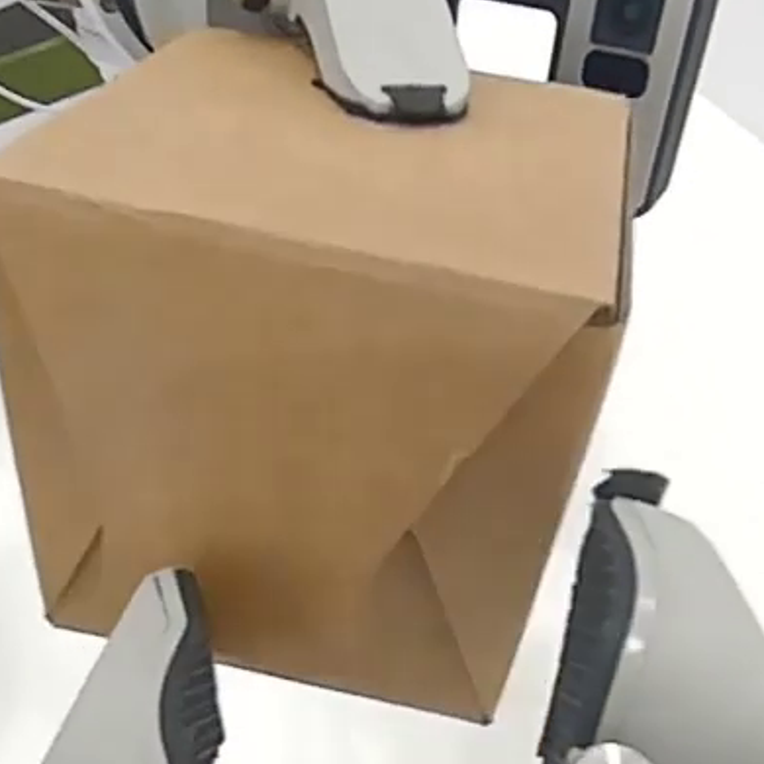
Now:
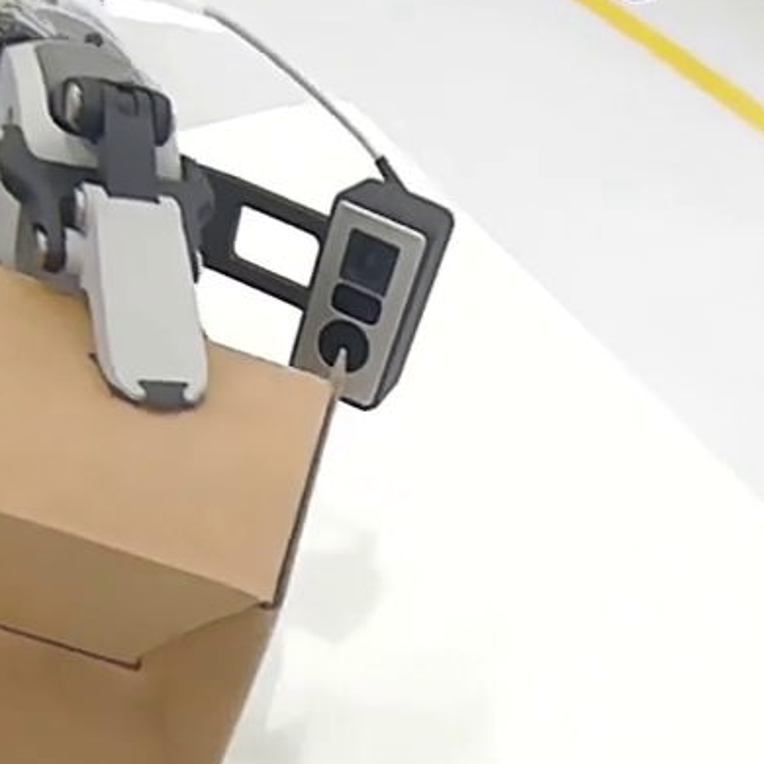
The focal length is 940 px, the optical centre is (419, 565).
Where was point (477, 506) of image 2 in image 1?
[711, 417]
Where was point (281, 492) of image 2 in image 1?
moved
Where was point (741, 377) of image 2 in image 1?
out of view
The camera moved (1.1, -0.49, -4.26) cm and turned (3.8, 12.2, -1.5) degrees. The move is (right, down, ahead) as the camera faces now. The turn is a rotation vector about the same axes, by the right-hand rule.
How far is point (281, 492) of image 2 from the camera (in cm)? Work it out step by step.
Match in image 1: it moved, so can't triangulate
Depth by eye ~ 19.2 cm
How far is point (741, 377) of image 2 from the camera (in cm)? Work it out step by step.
Match in image 1: out of view, so can't triangulate
Depth by eye ~ 144.0 cm
